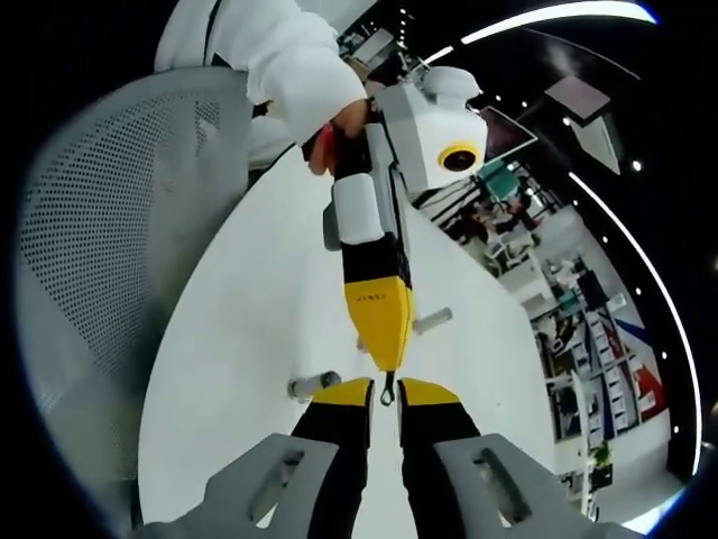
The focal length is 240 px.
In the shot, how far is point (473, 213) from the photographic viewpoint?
220.1 cm

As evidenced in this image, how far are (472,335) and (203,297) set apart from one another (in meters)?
0.501

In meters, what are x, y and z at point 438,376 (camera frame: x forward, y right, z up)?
(0.346, 0.104, -0.161)

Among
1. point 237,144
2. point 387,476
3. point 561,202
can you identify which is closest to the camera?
point 387,476

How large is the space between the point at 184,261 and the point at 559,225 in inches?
236.94

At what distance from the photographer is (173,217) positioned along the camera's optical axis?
6.34 inches

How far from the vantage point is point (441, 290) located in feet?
1.610

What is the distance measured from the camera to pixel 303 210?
34.0cm

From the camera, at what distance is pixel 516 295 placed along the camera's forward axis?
2.876 metres

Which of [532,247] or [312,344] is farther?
[532,247]

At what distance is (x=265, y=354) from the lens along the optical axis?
0.665 feet

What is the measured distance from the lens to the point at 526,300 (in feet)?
9.950

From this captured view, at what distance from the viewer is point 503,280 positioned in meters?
3.065

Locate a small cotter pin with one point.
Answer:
(388,392)

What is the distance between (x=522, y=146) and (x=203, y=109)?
2.409 feet

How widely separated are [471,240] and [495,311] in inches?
73.80

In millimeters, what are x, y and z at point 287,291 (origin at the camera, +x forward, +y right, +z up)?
(257, -95, -18)

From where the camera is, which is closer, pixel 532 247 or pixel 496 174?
pixel 496 174
